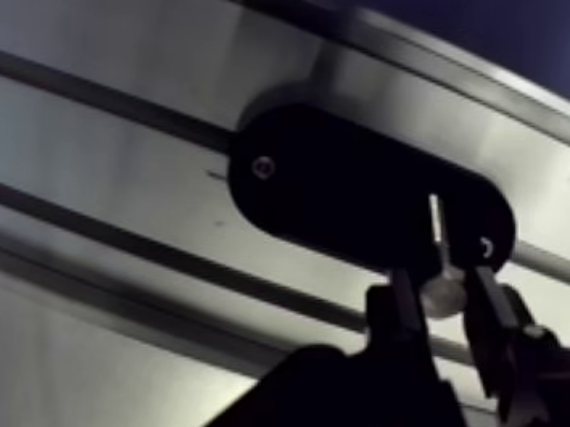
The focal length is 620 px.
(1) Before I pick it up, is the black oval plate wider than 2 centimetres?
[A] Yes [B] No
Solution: A
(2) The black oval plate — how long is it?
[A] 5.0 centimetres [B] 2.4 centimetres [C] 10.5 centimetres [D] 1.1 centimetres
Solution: C
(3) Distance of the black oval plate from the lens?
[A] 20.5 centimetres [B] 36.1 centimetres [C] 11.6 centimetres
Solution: A
